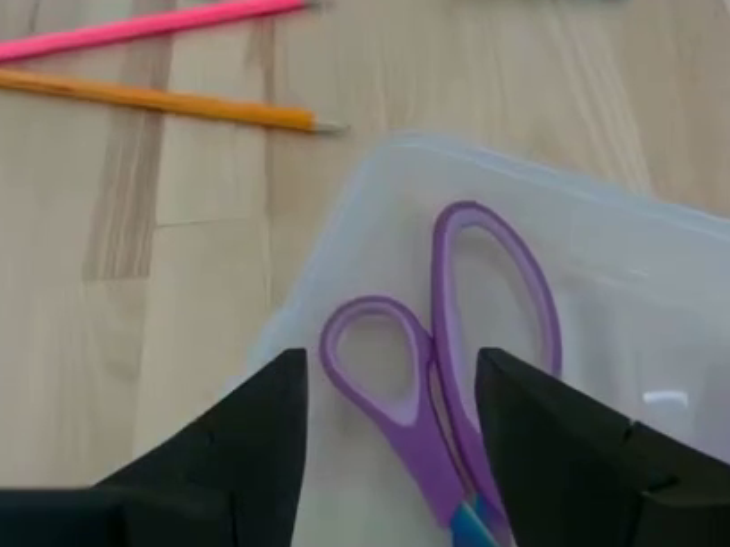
real distance pixel (127, 322) to pixel (88, 59) ... 13 cm
d_depth(pixel (88, 59), pixel (729, 158)) ... 4 cm
pixel (249, 192) camera depth ... 23 cm
pixel (623, 120) z-depth ... 23 cm
range pixel (623, 120) to pixel (686, 465) ... 19 cm
